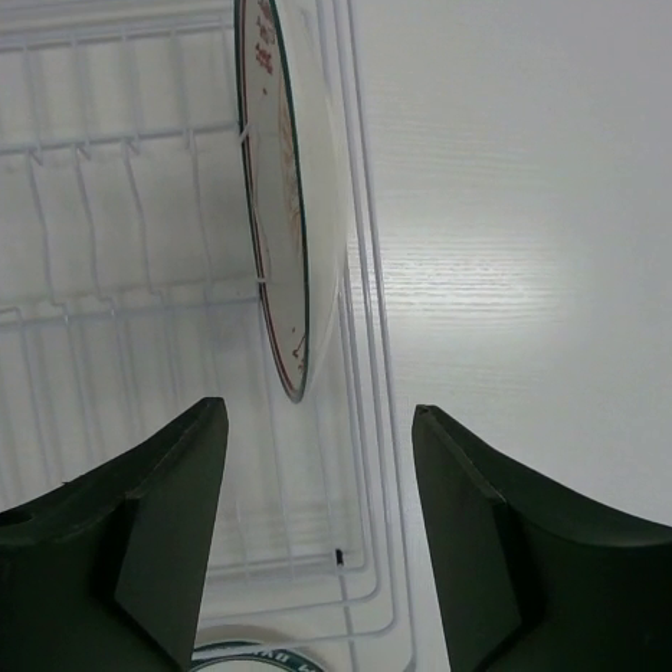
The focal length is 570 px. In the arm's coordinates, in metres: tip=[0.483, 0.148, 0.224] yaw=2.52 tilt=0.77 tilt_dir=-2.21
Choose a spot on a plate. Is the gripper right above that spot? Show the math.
Plate: pixel (294, 154)
Going straight down, the gripper lands at: (313, 375)
Gap right in the image ≈ -0.006 m
Gap up in the image ≈ 0.077 m
Image right, in the arm's axes = (cos(yaw), sin(yaw)) = (cos(2.52), sin(2.52)) = (-0.813, 0.582)
Image up, in the arm's axes = (-sin(yaw), cos(yaw)) = (-0.582, -0.813)
Move = gap right × image right + gap up × image up = -0.006 × (-0.813, 0.582) + 0.077 × (-0.582, -0.813) = (-0.040, -0.066) m
Goal = tip + move = (0.483, 0.148) + (-0.040, -0.066) = (0.443, 0.082) m
Length of the move = √((-0.040)² + (-0.066)²) = 0.077 m
Lined up (within 0.02 m)? 0.077 ≥ 0.02, so no
